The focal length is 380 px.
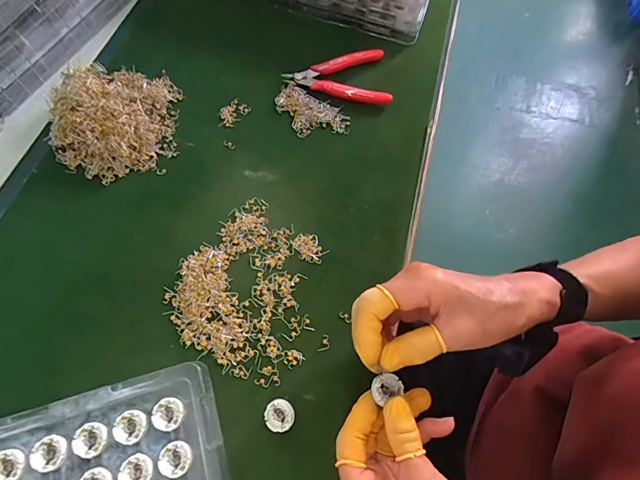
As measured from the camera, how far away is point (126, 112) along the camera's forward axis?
14.50 inches

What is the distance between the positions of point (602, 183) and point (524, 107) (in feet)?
1.220

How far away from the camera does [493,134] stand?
50.08 inches

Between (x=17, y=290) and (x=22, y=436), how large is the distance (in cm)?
12.2

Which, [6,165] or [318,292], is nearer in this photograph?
[318,292]

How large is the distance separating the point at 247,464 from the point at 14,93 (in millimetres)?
433

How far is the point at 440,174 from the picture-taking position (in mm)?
1261

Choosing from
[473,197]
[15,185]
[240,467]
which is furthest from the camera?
[473,197]

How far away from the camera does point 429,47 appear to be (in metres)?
0.488

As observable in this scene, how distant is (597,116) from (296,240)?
1.501 meters

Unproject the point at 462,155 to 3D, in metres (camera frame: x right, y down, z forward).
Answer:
(0.477, -0.282, 1.257)

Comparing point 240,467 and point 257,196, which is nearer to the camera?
point 240,467

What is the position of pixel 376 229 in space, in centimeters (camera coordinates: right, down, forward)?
(5.6, -1.0, 36.9)

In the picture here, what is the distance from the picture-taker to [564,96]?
1.393 m

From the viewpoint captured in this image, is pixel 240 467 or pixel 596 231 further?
pixel 596 231

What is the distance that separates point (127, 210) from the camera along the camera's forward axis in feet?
1.177

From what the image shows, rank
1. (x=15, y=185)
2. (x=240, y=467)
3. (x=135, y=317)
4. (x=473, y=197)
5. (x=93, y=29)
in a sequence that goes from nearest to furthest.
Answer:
(x=240, y=467), (x=135, y=317), (x=15, y=185), (x=93, y=29), (x=473, y=197)

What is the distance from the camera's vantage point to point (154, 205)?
1.195 feet

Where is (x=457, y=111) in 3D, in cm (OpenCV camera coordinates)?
(48.3, -44.9, 131.7)

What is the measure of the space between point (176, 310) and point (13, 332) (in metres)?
0.134

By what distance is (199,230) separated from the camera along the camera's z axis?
0.357 m

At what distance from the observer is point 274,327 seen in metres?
0.326

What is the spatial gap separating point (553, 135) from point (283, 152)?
1.296m
